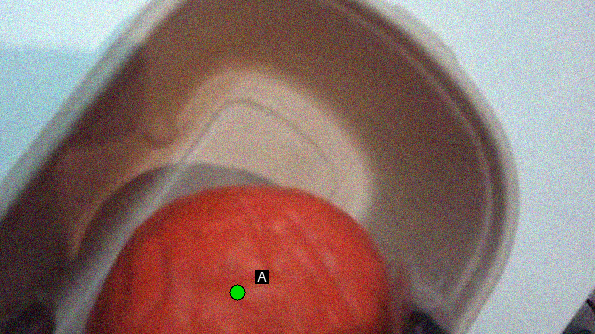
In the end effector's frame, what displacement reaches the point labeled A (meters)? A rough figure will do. Right 0.00 m / up 0.01 m / back 0.00 m
